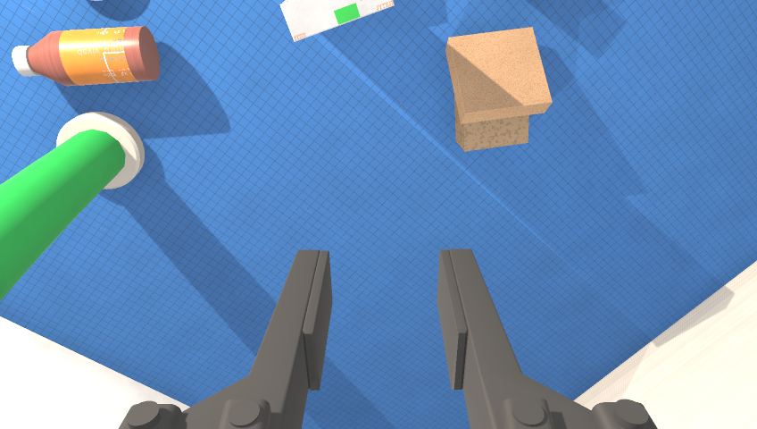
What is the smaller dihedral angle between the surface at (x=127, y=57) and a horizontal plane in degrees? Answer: 2°
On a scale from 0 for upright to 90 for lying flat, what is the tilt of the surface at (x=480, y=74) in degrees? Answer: 49°
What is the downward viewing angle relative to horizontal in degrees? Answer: 63°
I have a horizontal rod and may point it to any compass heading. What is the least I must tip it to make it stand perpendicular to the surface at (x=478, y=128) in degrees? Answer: 90°
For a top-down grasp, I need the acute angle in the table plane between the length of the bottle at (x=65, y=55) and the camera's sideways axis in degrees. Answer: 3°
